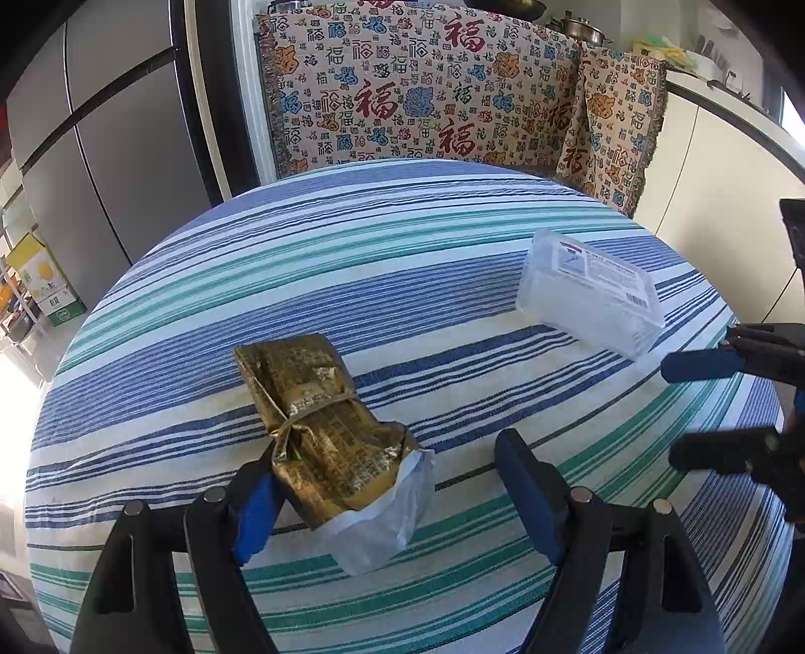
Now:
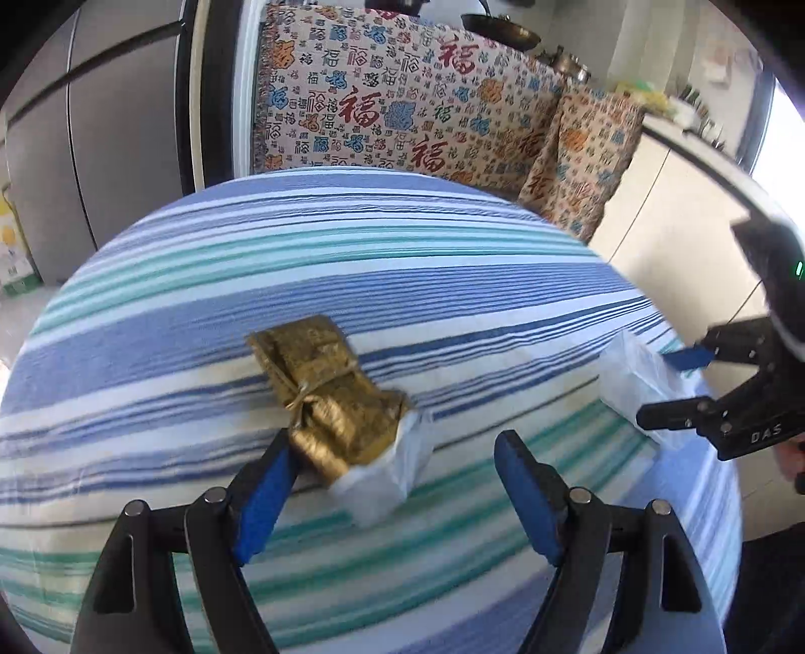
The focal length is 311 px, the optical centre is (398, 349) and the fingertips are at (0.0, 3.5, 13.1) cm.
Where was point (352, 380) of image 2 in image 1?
[348, 409]
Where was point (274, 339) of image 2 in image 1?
[265, 355]
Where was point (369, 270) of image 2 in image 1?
[377, 274]
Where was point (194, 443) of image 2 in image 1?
[193, 475]
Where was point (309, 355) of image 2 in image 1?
[302, 377]
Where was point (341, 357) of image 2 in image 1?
[337, 382]
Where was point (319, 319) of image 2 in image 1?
[315, 338]
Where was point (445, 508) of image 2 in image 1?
[449, 555]
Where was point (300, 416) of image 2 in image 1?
[286, 446]
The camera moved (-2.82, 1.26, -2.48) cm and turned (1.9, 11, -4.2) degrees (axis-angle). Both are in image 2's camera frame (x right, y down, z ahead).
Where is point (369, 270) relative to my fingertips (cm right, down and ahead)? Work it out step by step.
Same point in image 1: (377, 274)
Lens distortion: small
With the camera's turn undone = (377, 274) rotated by (-1.9, -11, 4.2) degrees = (321, 279)
Disparity in x = 321 - 369 = -48 px
Pixels from centre = 321 - 398 = -77 px
Depth = (focal length * move right - pixels from centre * move ahead) / disparity = (311 * (-2.82) - (-77) * (-2.48)) / (-48) = (-877.02 - 190.96) / (-48) = -1067.98 / (-48) = 22.2 cm
Right of the camera = (x - centre x) * depth / focal length = (369 - 398) * 22.2 / 311 = -2.1 cm
Down from the camera = (y - centre y) * depth / focal length = (270 - 349) * 22.2 / 311 = -5.6 cm
Offset = (right, down, depth) - fingertips = (-2.1, -5.6, 22.2) - (0.0, 3.5, 13.1) = (-2.1, -9.1, 9.1) cm
Is that point where the fingertips would close? no
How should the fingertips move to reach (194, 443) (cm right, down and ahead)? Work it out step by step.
Same point in image 1: (193, 475)
Lens distortion: too large to triangulate
Depth by eye ~ 11.8 cm
Right of the camera ~ -9.5 cm
Down from the camera ~ 4.4 cm
Offset = (right, down, depth) - fingertips = (-9.5, 4.4, 11.8) - (0.0, 3.5, 13.1) = (-9.5, 0.9, -1.3) cm
Is that point where the fingertips would close? no
